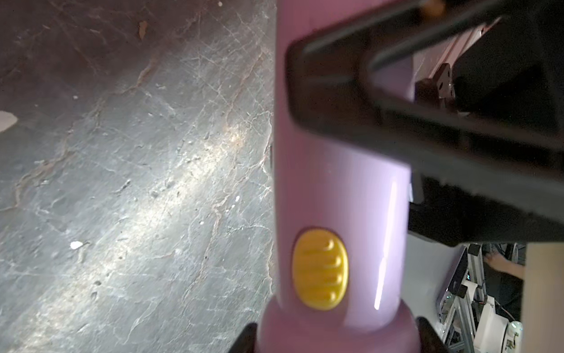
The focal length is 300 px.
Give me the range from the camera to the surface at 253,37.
22.6 centimetres.
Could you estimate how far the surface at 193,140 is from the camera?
21.1 centimetres.
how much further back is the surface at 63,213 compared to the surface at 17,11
2.4 centimetres.
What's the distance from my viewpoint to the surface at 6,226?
16.3 centimetres.
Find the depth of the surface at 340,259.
6.5 centimetres.
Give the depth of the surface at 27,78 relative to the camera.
15.7 centimetres.
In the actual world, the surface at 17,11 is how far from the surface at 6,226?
8.9 centimetres.
